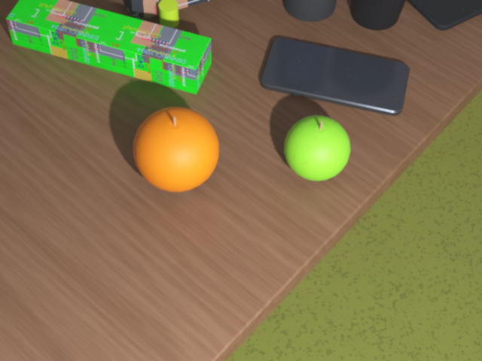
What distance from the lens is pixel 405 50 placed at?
876 mm

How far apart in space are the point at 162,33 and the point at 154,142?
0.541 ft

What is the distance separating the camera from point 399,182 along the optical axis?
5.184 ft

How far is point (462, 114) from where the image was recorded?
1.684m

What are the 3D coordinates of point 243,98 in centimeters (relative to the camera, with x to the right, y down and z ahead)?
(0.3, -8.5, 83.0)

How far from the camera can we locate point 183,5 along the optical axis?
898 mm

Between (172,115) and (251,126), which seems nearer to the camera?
(172,115)

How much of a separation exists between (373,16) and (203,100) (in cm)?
21.0

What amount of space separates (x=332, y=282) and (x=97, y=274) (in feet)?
2.634

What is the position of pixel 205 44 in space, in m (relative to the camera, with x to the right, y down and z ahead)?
(-0.036, -0.138, 0.818)

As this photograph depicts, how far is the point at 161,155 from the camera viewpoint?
2.319 ft

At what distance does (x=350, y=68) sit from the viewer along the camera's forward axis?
0.846 metres

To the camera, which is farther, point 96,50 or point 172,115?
point 96,50

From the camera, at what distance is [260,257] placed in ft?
2.373

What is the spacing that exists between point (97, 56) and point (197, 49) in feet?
0.347

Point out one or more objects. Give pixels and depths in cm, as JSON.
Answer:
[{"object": "box", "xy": [112, 42], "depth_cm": 81.6}]

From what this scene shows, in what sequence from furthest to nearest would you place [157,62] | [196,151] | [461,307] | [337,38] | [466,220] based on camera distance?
[466,220], [461,307], [337,38], [157,62], [196,151]

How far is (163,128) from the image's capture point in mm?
712
